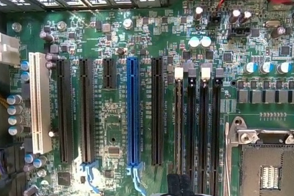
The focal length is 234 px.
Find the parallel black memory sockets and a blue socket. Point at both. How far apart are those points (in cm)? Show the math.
Parallel black memory sockets: at (191, 125), depth ≈ 19.4 cm
Blue socket: at (133, 115), depth ≈ 19.4 cm
Gap in the image plane ≈ 4.8 cm
Depth gap = 19.4 - 19.4 = 0.0 cm
Total distance = sqrt(gap in the image plane^2 + depth gap^2) = sqrt(4.8^2 + 0.0^2) = 4.8 cm
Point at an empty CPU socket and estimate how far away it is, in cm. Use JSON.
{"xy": [272, 172], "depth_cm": 19.3}
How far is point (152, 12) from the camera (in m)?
0.191
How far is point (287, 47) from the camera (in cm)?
18.4
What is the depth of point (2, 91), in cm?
20.2
